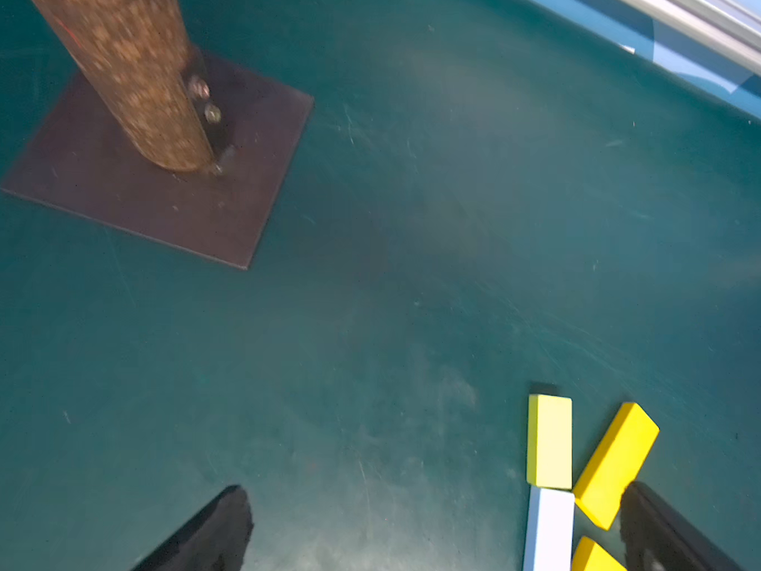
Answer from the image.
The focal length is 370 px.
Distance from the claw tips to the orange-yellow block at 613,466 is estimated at twenty-five centimetres.
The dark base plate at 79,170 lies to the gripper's left.
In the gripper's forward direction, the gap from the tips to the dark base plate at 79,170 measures seventeen centimetres.
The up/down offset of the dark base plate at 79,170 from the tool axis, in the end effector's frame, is three centimetres up.
